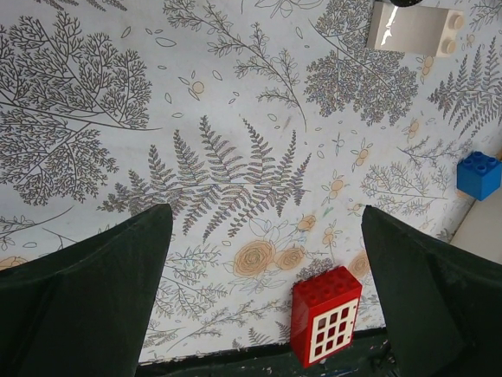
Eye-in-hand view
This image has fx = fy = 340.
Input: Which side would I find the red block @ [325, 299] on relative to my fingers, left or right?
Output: right
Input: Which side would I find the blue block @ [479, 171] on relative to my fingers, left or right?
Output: right
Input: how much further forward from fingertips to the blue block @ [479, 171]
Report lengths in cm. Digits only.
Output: 15.1
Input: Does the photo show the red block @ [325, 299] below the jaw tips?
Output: yes
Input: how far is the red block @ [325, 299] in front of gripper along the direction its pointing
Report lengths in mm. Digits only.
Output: 33
